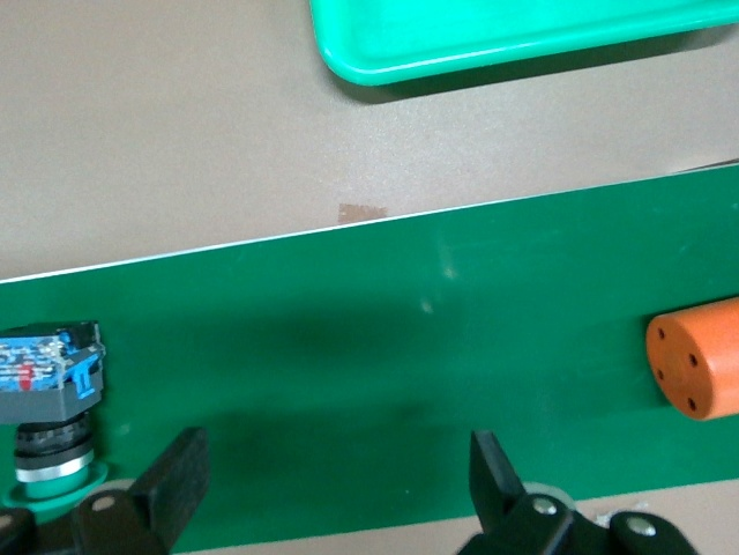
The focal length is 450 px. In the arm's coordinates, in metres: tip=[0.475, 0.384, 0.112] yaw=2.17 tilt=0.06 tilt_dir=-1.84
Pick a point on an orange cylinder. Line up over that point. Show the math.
Orange cylinder: at (691, 341)
Spot straight below the gripper: (352, 398)
Gap right in the picture ≈ 0.137 m
Gap up in the picture ≈ 0.034 m
Picture right, in the arm's axes = (cos(yaw), sin(yaw)) = (cos(2.17), sin(2.17)) = (-0.564, 0.826)
Picture up, in the arm's axes = (-sin(yaw), cos(yaw)) = (-0.826, -0.564)
Move = gap right · picture right + gap up · picture up = 0.137 · (-0.564, 0.826) + 0.034 · (-0.826, -0.564) = (-0.105, 0.094) m
Target = tip + move = (0.475, 0.384) + (-0.105, 0.094) = (0.370, 0.478) m
Length of the move = √((-0.105)² + 0.094²) = 0.141 m
Already lined up (within 0.02 m)? 0.141 ≥ 0.02, so no
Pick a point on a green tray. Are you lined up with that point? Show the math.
Green tray: at (373, 41)
Spot straight below the gripper: (352, 398)
Gap right in the picture ≈ 0.010 m
Gap up in the picture ≈ 0.192 m
Picture right, in the arm's axes = (cos(yaw), sin(yaw)) = (cos(2.17), sin(2.17)) = (-0.564, 0.826)
Picture up, in the arm's axes = (-sin(yaw), cos(yaw)) = (-0.826, -0.564)
Move = gap right · picture right + gap up · picture up = 0.010 · (-0.564, 0.826) + 0.192 · (-0.826, -0.564) = (-0.164, -0.100) m
Target = tip + move = (0.475, 0.384) + (-0.164, -0.100) = (0.311, 0.284) m
Length of the move = √((-0.164)² + (-0.100)²) = 0.192 m
Lined up (within 0.02 m)? 0.192 ≥ 0.02, so no
